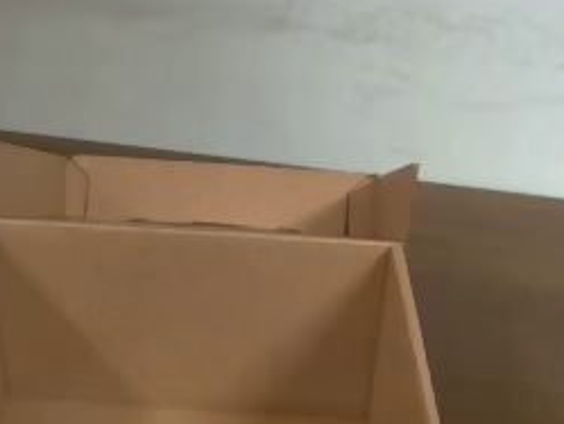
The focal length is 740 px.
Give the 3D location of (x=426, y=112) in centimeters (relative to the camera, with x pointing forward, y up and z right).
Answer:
(60.3, 8.0, 11.7)

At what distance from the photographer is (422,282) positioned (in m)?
0.477

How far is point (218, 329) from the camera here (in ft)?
1.121

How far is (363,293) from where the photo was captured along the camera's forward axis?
329 millimetres

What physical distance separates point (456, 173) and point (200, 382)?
0.342 m

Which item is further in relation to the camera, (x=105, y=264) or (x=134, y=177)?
(x=134, y=177)

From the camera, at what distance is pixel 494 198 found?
59.7cm

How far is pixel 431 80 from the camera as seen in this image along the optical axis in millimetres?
592

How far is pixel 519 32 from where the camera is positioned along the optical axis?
1.840 ft

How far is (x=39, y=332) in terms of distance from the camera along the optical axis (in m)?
0.348

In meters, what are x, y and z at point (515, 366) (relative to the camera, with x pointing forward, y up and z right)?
(0.401, -0.084, 0.127)

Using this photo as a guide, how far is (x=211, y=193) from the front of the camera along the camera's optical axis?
45.7cm

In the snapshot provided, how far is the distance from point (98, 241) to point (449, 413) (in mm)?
191

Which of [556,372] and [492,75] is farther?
[492,75]

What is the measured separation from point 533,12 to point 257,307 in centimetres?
35.0

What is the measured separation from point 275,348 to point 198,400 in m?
0.051

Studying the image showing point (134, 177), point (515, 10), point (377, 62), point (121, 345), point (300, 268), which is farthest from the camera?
point (377, 62)

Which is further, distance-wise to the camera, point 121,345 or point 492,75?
point 492,75

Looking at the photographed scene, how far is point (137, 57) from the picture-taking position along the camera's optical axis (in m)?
0.643

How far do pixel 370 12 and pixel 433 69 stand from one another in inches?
2.63

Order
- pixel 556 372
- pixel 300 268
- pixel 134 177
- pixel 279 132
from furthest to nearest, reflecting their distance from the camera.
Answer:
pixel 279 132, pixel 134 177, pixel 556 372, pixel 300 268

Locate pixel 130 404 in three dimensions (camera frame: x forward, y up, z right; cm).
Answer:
(36.4, -9.7, -7.6)

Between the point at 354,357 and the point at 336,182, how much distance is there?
0.438 ft
